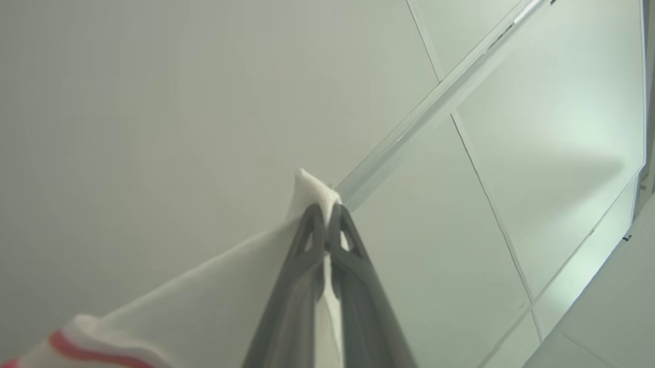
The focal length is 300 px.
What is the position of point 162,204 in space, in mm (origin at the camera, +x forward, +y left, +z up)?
(424, 238, -30)

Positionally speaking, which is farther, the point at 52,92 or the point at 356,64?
the point at 356,64

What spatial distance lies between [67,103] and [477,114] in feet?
2.261

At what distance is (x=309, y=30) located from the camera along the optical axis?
1.404 ft

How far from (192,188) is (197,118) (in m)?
0.102

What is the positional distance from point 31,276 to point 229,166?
315mm

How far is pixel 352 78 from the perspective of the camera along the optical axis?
0.486 meters

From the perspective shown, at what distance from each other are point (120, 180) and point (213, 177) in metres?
0.119

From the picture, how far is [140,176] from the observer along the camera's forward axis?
40.3 centimetres

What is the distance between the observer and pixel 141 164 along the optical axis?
400 millimetres

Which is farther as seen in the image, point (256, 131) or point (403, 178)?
point (403, 178)

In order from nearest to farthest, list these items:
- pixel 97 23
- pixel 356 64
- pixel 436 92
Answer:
pixel 97 23 → pixel 356 64 → pixel 436 92

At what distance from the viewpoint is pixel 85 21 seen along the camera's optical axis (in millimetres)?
340

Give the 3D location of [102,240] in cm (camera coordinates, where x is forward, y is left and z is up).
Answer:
(40.8, 31.8, -8.0)

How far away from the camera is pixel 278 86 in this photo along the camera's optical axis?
437 millimetres

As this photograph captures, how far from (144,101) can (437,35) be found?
0.487 metres

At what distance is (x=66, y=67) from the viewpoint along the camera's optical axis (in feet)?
1.139

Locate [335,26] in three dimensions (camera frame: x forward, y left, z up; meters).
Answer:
(0.449, -0.013, 0.239)

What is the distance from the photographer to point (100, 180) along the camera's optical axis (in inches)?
15.24

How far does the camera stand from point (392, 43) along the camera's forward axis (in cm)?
49.9

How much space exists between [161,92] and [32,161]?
18.2cm

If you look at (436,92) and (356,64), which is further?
(436,92)

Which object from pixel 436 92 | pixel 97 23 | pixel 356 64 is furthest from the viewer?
pixel 436 92
